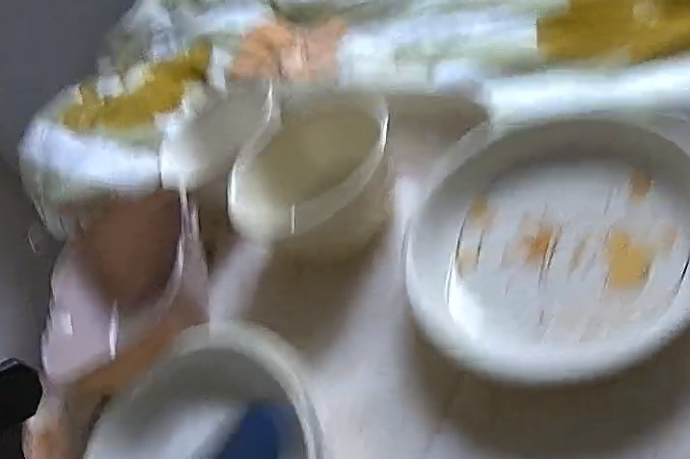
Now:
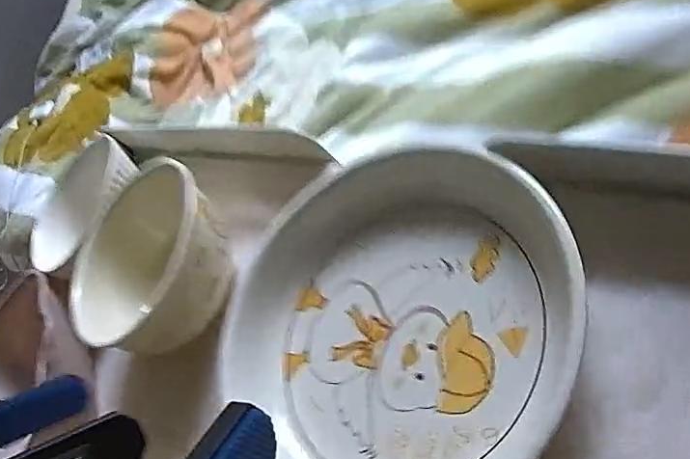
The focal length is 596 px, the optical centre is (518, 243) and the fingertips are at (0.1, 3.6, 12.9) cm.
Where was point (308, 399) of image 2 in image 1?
[482, 285]
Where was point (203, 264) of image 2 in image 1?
[382, 182]
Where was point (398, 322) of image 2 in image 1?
[567, 229]
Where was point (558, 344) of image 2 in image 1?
out of view
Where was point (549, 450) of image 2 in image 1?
out of view
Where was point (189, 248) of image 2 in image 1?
[378, 166]
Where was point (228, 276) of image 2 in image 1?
[393, 196]
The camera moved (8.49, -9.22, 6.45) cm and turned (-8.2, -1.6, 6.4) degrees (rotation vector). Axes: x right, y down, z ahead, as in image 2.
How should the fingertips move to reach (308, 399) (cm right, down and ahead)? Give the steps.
In image 1: (482, 285)
Lens distortion: noticeable, but triangulation still works here
With the camera's turn undone = (482, 285) rotated by (8.2, 1.6, -6.4) degrees = (499, 203)
Shift in y = 203 - 399 = -196 px
Pixels from centre = 203 - 243 = -40 px
Depth = (focal length · move down - pixels from centre · move ahead) / shift = (596 · (-9.22) - (-40) · 6.45) / (-196) = (-5495.12 - (-258)) / (-196) = -5237.12 / (-196) = 26.7 cm
Right of the camera ≈ -10.1 cm
Down from the camera ≈ 7.5 cm
From the fingertips = (right, down, depth) - fingertips = (-10.1, 7.5, 26.7) - (0.1, 3.6, 12.9) = (-10.2, 3.9, 13.8) cm
If I closed now, would that point be between the fingertips? no
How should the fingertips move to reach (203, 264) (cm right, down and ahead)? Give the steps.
In image 1: (382, 182)
Lens distortion: too large to triangulate
Estimated depth ≈ 27.5 cm
Right of the camera ≈ -16.2 cm
Down from the camera ≈ 1.1 cm
From the fingertips = (right, down, depth) - fingertips = (-16.2, 1.1, 27.5) - (0.1, 3.6, 12.9) = (-16.3, -2.5, 14.6) cm
If I closed now, would that point be between the fingertips? no
